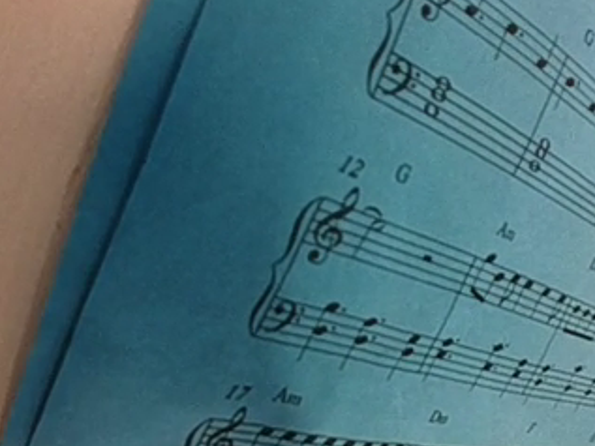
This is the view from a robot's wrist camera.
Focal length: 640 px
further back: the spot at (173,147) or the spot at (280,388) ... the spot at (280,388)
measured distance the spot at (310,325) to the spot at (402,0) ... 46 mm
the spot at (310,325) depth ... 91 mm
